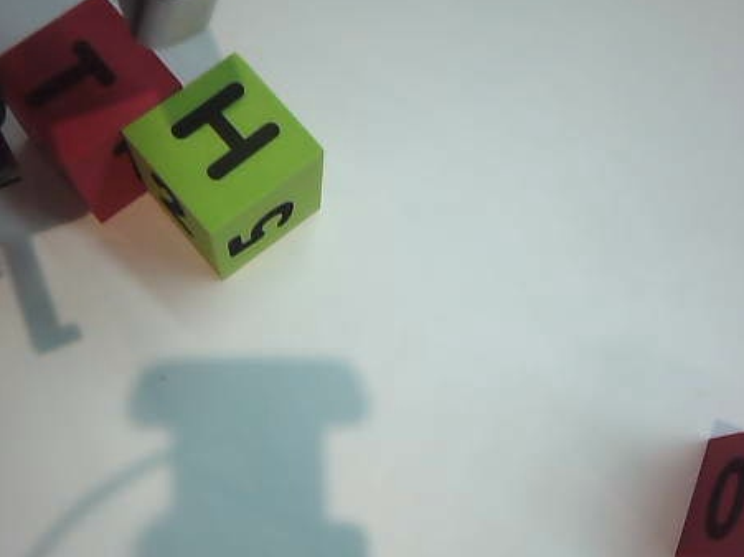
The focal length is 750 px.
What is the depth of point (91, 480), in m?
0.29
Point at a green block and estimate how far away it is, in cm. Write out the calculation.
Location: (228, 160)
Opposite edges: (177, 93), (285, 232)
Apparent span = √((285 − 177)² + (232 − 93)²) = 176 px
True span ≈ 6.6 cm
Depth = focal length × true span ÷ apparent span = 750 × 6.6 ÷ 176 = 28.1 cm
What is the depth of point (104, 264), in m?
0.31
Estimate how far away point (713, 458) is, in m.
0.29
